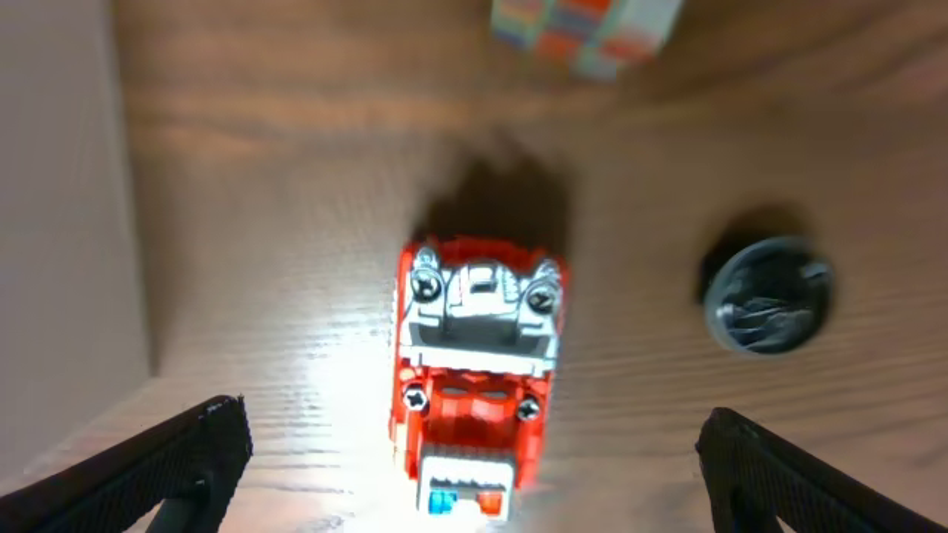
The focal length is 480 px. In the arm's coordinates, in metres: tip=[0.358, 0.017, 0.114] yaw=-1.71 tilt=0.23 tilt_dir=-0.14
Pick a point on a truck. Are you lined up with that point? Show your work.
Truck: at (474, 372)
Going straight down, the gripper lands at: (470, 324)
Gap right in the image ≈ 0.001 m
Gap up in the image ≈ -0.016 m
Image right, in the arm's axes = (cos(yaw), sin(yaw)) = (cos(-1.71), sin(-1.71)) = (-0.139, -0.990)
Image up, in the arm's axes = (-sin(yaw), cos(yaw)) = (0.990, -0.139)
Move = gap right × image right + gap up × image up = 0.001 × (-0.139, -0.990) + (-0.016) × (0.990, -0.139) = (-0.016, 0.001) m
New position = tip + move = (0.358, 0.017) + (-0.016, 0.001) = (0.342, 0.018) m
Length of the move = √((-0.016)² + 0.001²) = 0.016 m
Lined up (within 0.02 m)? 0.016 < 0.02, so yes
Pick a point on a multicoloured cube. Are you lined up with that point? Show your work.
Multicoloured cube: at (591, 28)
Going straight down, the gripper lands at: (470, 324)
Gap right in the image ≈ 0.037 m
Gap up in the image ≈ 0.096 m
Image right, in the arm's axes = (cos(yaw), sin(yaw)) = (cos(-1.71), sin(-1.71)) = (-0.139, -0.990)
Image up, in the arm's axes = (-sin(yaw), cos(yaw)) = (0.990, -0.139)
Move = gap right × image right + gap up × image up = 0.037 × (-0.139, -0.990) + 0.096 × (0.990, -0.139) = (0.090, -0.050) m
New position = tip + move = (0.358, 0.017) + (0.090, -0.050) = (0.448, -0.033) m
Length of the move = √(0.090² + (-0.050)²) = 0.103 m
Lined up (within 0.02 m)? 0.103 ≥ 0.02, so no
